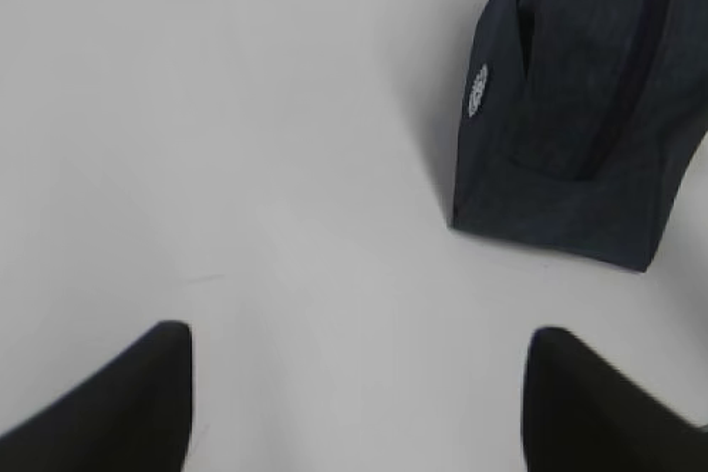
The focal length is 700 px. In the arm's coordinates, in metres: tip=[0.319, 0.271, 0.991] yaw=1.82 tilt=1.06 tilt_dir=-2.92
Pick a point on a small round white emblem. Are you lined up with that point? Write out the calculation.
Small round white emblem: at (479, 93)
Where the gripper would land, going straight down: below the picture
Error right in the picture ≈ 0.081 m
Error up in the picture ≈ 0.246 m
Picture right, in the arm's axes = (cos(yaw), sin(yaw)) = (cos(1.82), sin(1.82)) = (-0.247, 0.969)
Picture up, in the arm's axes = (-sin(yaw), cos(yaw)) = (-0.969, -0.247)
Move = error right · picture right + error up · picture up = 0.081 · (-0.247, 0.969) + 0.246 · (-0.969, -0.247) = (-0.258, 0.018) m
Goal = tip + move = (0.319, 0.271) + (-0.258, 0.018) = (0.061, 0.289) m
Length of the move = √((-0.258)² + 0.018²) = 0.259 m
Lined up (within 0.02 m)? 0.259 ≥ 0.02, so no
